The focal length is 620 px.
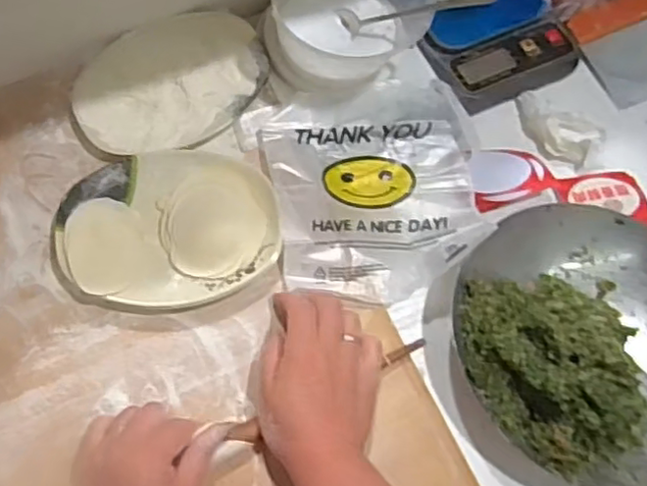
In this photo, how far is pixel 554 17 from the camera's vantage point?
686mm

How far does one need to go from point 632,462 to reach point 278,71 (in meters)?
0.432

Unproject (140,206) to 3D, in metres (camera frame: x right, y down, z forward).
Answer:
(-0.169, -0.033, 0.546)

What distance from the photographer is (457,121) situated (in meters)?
0.638

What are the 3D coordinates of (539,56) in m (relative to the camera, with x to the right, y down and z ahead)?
(0.209, -0.194, 0.675)

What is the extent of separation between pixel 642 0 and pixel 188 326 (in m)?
0.581

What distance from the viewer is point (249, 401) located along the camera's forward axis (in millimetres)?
535

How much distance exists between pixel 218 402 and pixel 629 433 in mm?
307

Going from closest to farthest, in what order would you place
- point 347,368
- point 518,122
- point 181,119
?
point 347,368 → point 181,119 → point 518,122

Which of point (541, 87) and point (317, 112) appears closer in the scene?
point (317, 112)

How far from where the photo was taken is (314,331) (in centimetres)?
51.3

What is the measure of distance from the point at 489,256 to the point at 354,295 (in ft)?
0.392

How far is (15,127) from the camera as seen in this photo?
0.561 metres

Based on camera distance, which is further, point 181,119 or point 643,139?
point 643,139

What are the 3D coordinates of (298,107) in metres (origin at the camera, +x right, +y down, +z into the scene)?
(-0.028, -0.134, 0.603)

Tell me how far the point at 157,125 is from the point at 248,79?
0.341ft

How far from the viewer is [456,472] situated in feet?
1.822

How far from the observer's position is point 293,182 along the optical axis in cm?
58.1

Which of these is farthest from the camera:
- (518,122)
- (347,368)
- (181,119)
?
(518,122)

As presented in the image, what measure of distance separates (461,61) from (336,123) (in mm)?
146

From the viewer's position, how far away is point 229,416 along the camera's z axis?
52.9 centimetres

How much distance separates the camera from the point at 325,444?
482mm

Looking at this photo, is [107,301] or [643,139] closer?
[107,301]
